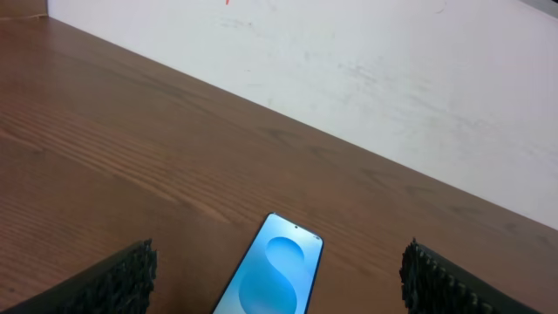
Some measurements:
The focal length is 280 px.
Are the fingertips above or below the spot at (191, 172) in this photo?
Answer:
below
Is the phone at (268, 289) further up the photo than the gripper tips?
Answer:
no
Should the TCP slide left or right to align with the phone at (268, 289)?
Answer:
left
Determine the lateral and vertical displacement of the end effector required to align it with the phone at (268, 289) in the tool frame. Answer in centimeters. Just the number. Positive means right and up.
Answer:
-1.1, -15.2
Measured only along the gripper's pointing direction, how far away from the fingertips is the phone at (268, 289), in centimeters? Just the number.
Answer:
11.0
